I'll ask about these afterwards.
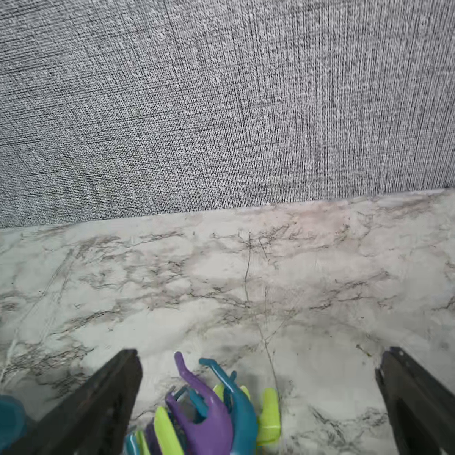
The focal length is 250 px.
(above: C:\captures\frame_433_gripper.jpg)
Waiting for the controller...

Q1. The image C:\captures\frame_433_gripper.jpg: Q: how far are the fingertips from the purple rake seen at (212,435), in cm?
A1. About 20.4 cm.

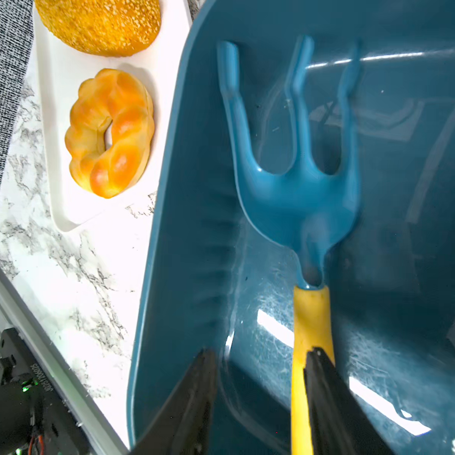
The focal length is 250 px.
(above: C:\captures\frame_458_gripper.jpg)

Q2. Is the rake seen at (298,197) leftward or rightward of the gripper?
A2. Right.

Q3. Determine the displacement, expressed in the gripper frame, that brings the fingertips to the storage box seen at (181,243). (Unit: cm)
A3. 4.3 cm to the left, 1.7 cm up and 5.4 cm forward.

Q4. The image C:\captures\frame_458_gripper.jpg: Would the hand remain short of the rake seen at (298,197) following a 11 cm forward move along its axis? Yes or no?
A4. No.

